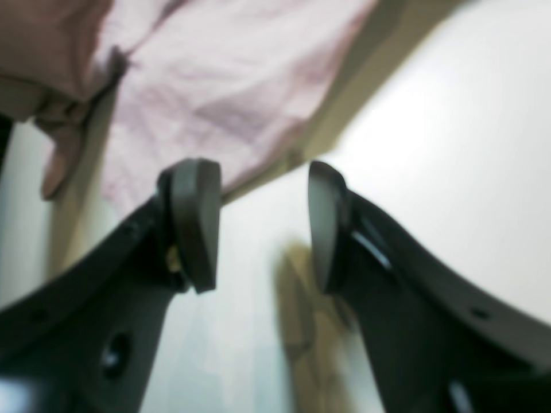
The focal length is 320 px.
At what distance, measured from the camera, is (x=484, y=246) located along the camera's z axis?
0.110 m

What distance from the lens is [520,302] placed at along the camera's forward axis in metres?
0.101

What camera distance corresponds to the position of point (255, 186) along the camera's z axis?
171mm

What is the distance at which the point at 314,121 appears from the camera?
6.19 inches

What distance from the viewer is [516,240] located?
0.346 ft

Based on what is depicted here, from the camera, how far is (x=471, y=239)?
4.42 inches

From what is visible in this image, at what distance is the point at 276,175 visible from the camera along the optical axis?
0.540 ft

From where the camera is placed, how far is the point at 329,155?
0.149 meters
